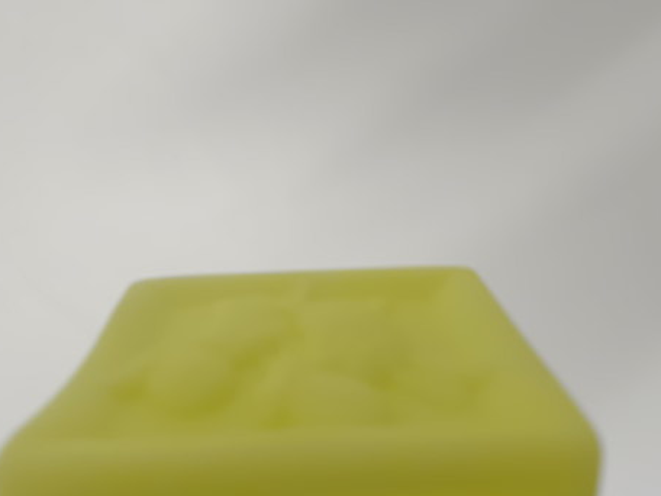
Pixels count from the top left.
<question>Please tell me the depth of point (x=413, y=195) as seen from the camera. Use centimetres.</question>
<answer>36.6 cm</answer>
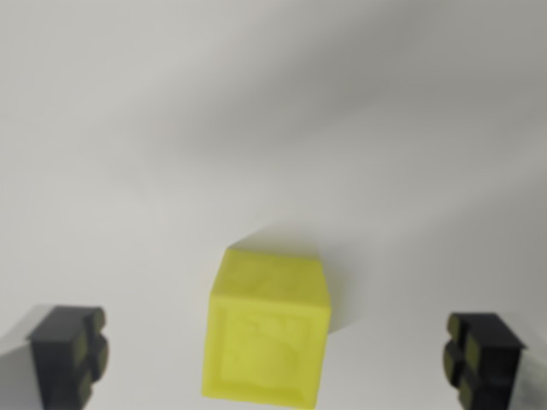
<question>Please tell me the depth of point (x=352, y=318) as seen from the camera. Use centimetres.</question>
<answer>25.1 cm</answer>
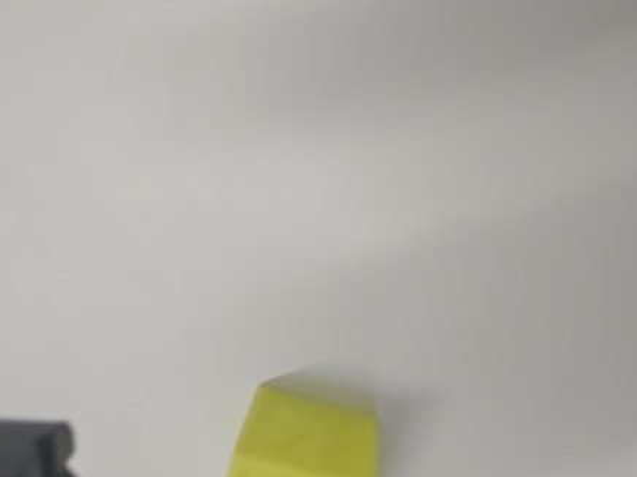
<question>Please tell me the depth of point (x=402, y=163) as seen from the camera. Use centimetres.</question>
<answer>29.4 cm</answer>
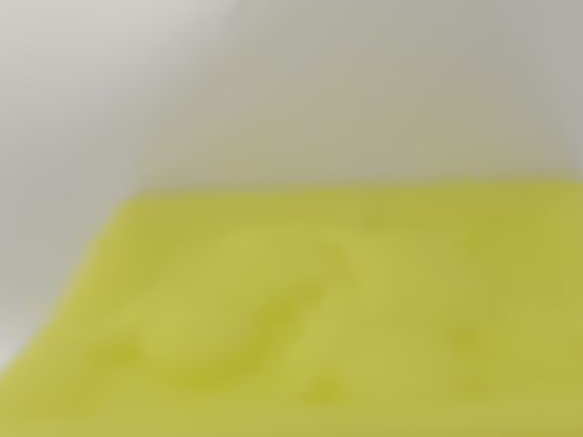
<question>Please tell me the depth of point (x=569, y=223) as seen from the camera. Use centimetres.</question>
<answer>9.3 cm</answer>
